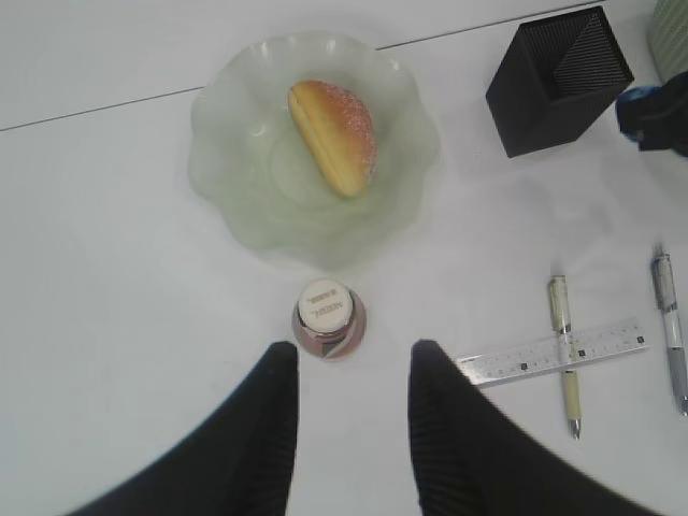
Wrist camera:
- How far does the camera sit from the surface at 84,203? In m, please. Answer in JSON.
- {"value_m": 0.505}
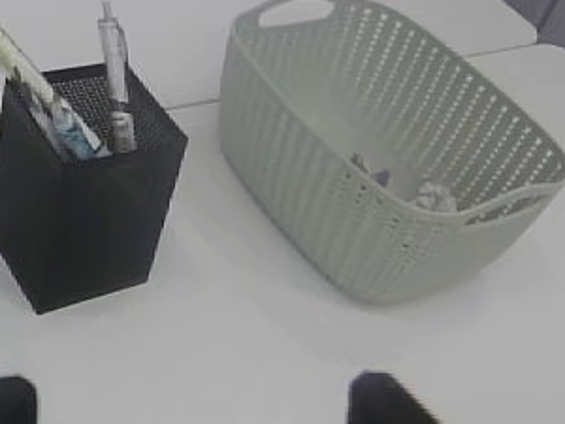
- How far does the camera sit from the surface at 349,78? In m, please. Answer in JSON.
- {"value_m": 0.693}
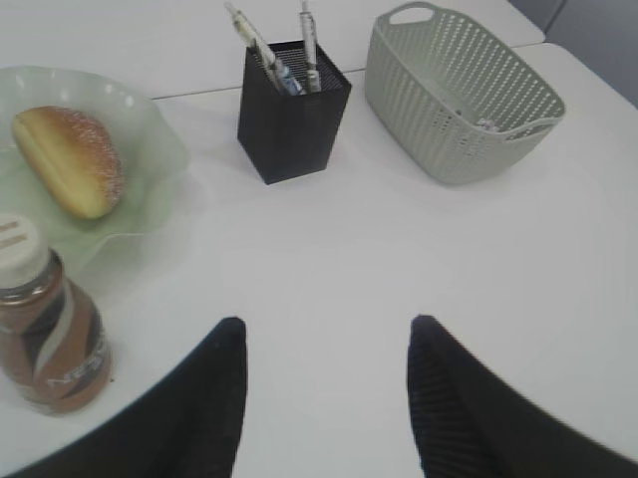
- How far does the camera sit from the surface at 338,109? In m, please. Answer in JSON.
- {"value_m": 0.445}
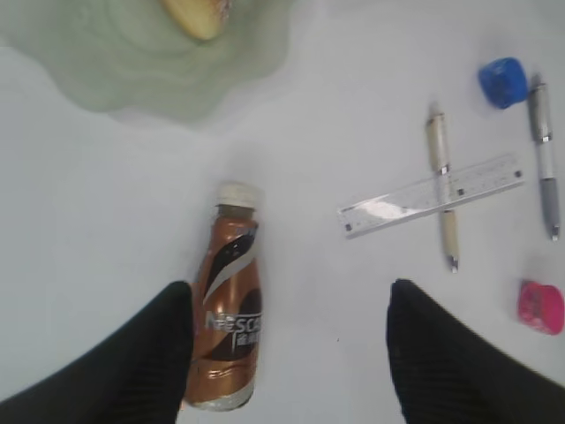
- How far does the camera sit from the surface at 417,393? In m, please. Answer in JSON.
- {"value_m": 0.099}
